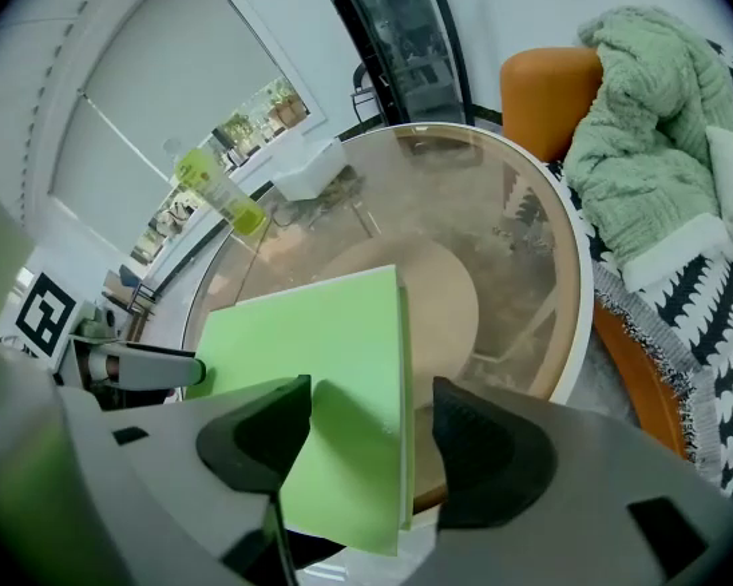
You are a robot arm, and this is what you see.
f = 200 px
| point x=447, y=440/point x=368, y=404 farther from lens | point x=368, y=404 |
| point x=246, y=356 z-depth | 13.5 cm |
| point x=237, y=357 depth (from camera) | 13.7 cm |
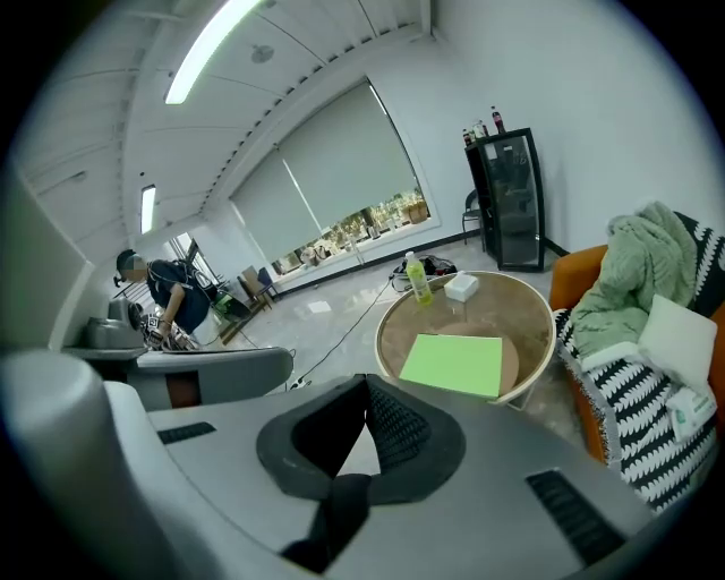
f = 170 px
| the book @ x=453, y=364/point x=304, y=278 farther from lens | point x=304, y=278 |
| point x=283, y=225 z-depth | 298.9 cm |
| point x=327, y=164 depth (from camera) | 221.1 cm |
